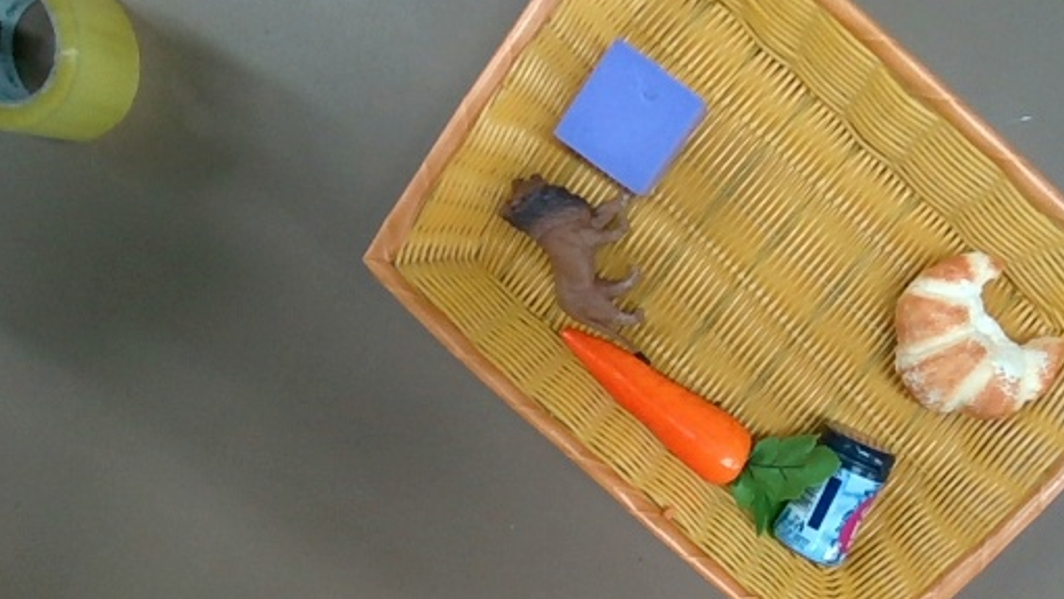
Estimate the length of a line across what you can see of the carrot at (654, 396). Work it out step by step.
Actual size ≈ 14.0 cm
Edge pixels: (568, 328), (742, 467)
Size in the image = √((742 − 568)² + (467 − 328)²) = 223 px
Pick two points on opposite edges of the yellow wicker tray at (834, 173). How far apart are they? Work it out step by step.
Actual size ≈ 39.1 cm
Edge pixels: (503, 44), (1032, 519)
Size in the image = √((1032 − 503)² + (519 − 44)²) = 711 px
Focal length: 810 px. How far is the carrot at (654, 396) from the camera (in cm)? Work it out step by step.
Depth = focal length × actual size ÷ size in the image = 810 × 14.0 ÷ 223 = 50.9 cm
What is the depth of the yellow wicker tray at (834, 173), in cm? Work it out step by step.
Depth = focal length × actual size ÷ size in the image = 810 × 39.1 ÷ 711 = 44.5 cm
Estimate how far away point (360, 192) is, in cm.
52.9
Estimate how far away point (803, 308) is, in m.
0.506
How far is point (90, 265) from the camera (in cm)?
56.3
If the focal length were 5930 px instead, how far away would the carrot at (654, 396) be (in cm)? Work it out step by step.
Depth = focal length × actual size ÷ size in the image = 5930 × 14.0 ÷ 223 = 372.3 cm
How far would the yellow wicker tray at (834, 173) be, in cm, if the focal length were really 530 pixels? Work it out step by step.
Depth = focal length × actual size ÷ size in the image = 530 × 39.1 ÷ 711 = 29.1 cm
